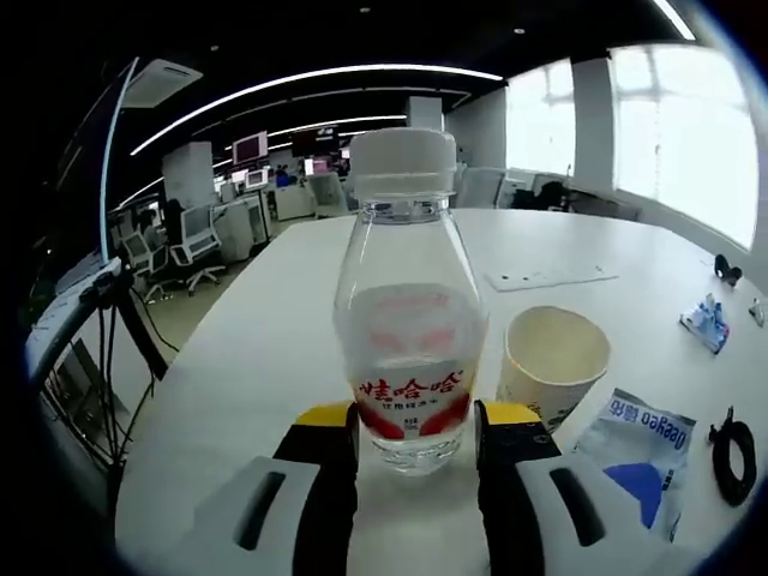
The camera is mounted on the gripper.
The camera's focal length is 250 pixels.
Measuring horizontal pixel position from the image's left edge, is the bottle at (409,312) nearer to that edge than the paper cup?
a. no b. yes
b
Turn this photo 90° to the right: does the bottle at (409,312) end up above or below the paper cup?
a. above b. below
a
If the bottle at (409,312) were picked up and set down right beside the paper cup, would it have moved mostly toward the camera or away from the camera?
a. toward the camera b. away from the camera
b
